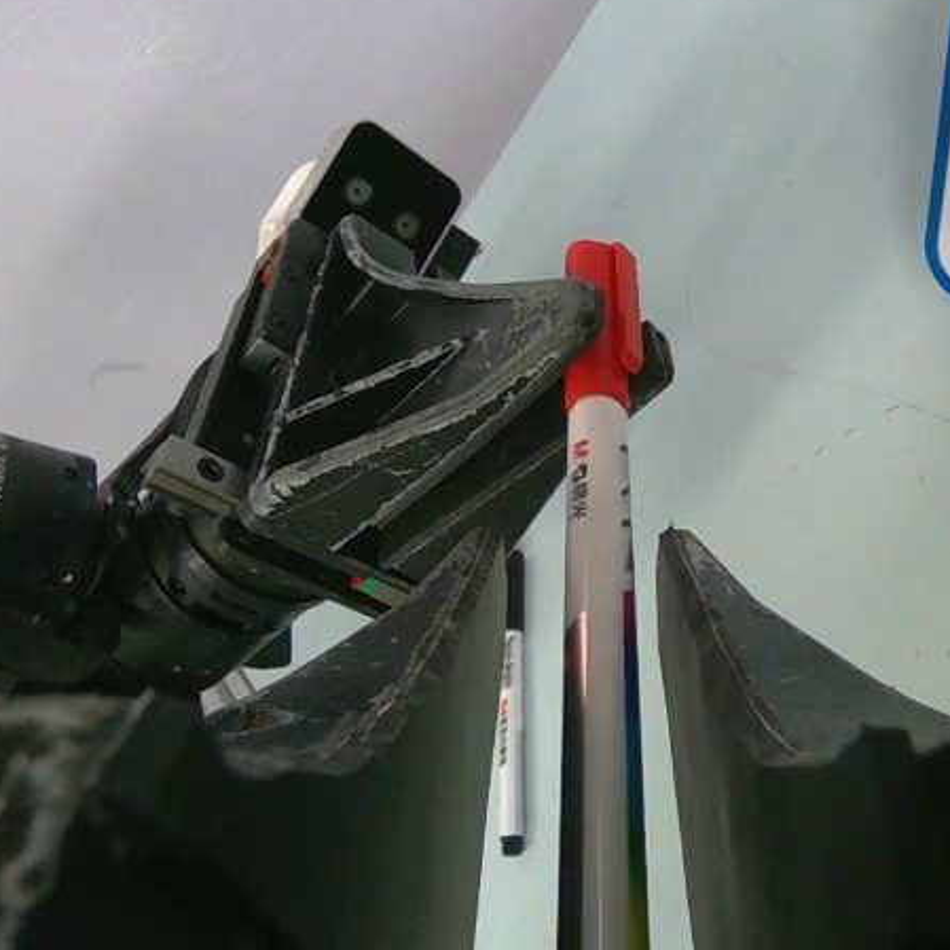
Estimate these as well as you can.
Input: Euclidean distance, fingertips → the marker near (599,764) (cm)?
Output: Around 4.6 cm, I'd say.
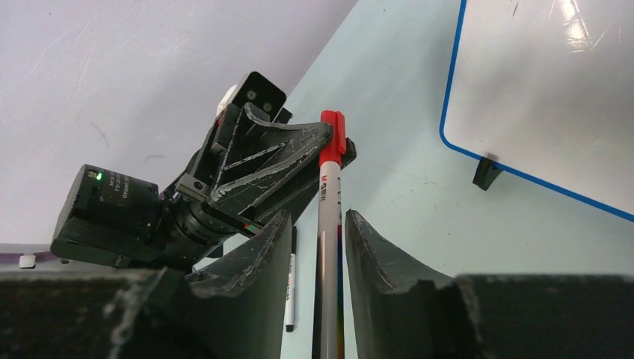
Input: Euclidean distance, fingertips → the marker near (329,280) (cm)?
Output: Around 4.1 cm, I'd say.
